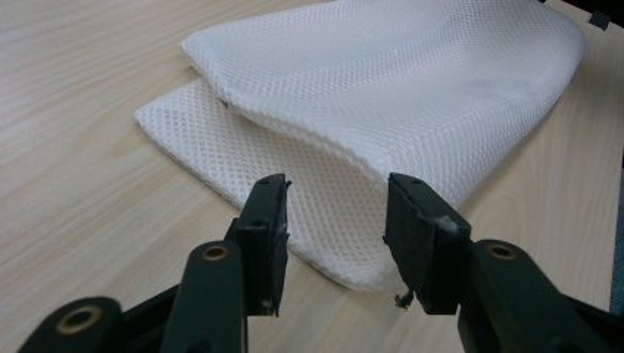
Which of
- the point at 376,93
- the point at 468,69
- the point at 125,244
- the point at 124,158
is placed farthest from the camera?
the point at 468,69

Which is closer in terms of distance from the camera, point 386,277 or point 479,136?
point 386,277

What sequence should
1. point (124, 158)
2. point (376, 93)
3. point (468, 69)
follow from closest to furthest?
point (124, 158)
point (376, 93)
point (468, 69)

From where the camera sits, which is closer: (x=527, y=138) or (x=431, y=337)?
(x=431, y=337)

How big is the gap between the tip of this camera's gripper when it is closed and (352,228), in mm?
46

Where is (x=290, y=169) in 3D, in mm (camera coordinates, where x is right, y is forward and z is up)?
(-12, 172, 4)

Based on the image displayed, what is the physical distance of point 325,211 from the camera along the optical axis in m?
0.16

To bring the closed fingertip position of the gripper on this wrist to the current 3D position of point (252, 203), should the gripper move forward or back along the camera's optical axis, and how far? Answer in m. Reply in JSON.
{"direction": "back", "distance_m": 0.032}

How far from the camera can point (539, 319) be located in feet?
0.17

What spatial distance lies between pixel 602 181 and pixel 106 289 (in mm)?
303

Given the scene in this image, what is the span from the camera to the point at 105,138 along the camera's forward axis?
0.17 meters

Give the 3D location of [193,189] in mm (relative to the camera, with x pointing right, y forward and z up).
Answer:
(-60, 160, -6)

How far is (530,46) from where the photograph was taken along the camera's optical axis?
26.8 cm

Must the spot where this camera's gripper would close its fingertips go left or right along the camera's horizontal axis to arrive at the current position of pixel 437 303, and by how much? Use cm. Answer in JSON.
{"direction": "right", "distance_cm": 1.9}

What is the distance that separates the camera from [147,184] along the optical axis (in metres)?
0.16

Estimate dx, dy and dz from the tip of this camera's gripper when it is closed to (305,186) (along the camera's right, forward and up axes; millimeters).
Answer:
(-13, 55, 3)

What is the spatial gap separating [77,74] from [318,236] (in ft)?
0.57

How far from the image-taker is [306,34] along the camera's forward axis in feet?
0.81

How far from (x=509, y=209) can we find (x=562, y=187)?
0.05 m

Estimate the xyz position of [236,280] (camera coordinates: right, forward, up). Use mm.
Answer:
(-14, 61, -20)

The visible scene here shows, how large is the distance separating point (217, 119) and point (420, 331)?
15.2 centimetres

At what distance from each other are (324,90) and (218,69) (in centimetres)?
6.8

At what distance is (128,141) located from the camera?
0.554ft

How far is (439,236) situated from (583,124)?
0.907ft

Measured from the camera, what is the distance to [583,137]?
24.8 cm

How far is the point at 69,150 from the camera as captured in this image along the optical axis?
159 millimetres

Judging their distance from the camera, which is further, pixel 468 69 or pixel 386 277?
pixel 468 69
